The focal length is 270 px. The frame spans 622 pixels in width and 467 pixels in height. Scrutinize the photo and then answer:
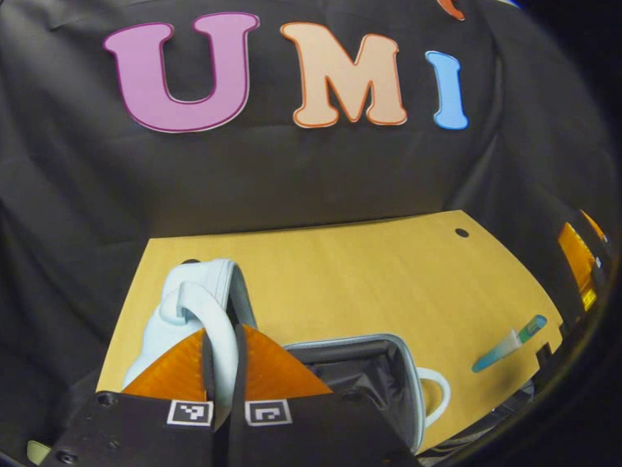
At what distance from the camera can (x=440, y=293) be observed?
1.947 ft

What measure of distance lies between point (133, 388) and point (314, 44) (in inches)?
26.85

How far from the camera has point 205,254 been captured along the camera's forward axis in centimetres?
63.0

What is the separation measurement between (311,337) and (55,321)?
796mm

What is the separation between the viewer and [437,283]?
62.3 cm

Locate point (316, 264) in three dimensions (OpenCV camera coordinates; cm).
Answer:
(1.6, 8.6, 64.9)

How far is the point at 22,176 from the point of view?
350mm

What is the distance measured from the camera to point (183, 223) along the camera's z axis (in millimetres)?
642

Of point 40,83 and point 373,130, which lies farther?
point 373,130

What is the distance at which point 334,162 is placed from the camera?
67.2 centimetres

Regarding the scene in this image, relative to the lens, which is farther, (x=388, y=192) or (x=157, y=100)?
(x=388, y=192)

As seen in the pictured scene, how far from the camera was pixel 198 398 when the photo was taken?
6.9cm

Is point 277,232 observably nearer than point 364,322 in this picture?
No

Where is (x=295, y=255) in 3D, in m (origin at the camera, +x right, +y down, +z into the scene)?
(-0.038, 0.063, 0.668)

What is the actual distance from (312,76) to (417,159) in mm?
442

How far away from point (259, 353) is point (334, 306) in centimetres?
45.0

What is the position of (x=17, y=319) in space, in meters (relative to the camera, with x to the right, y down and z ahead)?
(-0.776, 0.312, 0.346)

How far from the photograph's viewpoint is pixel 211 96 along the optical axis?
46.0 cm

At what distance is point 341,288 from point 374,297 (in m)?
0.08

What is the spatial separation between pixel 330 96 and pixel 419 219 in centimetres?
56.2

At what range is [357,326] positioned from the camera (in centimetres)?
50.0
